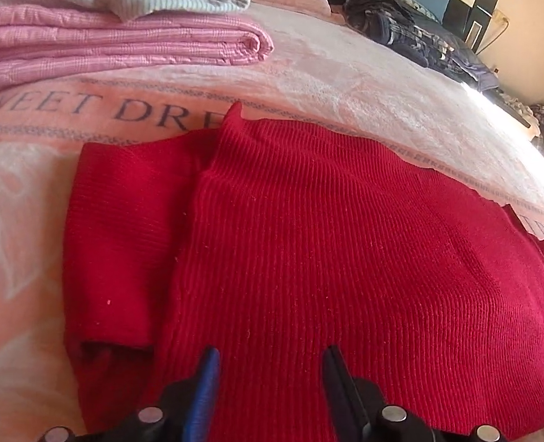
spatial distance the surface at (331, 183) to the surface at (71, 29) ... 13.0 inches
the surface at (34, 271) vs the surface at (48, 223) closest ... the surface at (34, 271)
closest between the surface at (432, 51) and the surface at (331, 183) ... the surface at (331, 183)
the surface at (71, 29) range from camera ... 10.4 inches
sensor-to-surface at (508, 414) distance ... 5.5 inches
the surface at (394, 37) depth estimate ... 38.5 inches
